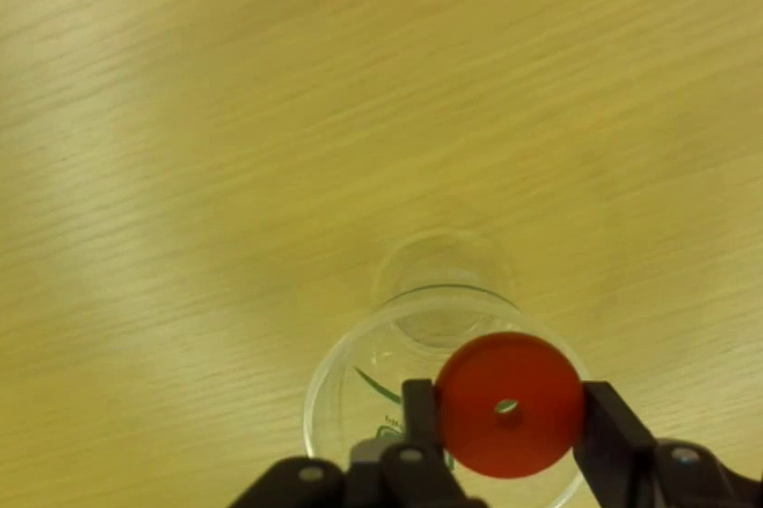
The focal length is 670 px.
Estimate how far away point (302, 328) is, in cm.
32.3
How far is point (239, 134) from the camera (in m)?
0.282
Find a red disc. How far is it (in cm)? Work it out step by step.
Position in the image: (523, 439)
Opposite edges: (503, 333), (518, 478)
Span in pixels = √((518 − 503)² + (478 − 333)²) = 146 px
Actual span ≈ 3.6 cm
Depth = focal length × actual span / span in pixels = 670 × 3.6 / 146 = 16.5 cm
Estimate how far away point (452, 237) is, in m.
0.298
